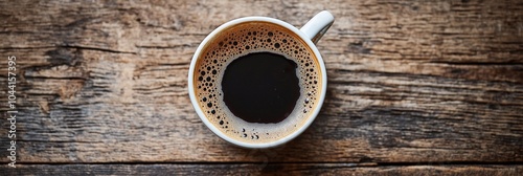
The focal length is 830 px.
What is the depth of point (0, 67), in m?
0.585
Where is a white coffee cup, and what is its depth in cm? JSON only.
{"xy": [304, 36], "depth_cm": 52.3}
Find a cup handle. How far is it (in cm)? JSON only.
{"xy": [318, 25], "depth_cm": 52.0}
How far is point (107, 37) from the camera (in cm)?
58.4
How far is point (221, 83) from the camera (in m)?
0.548
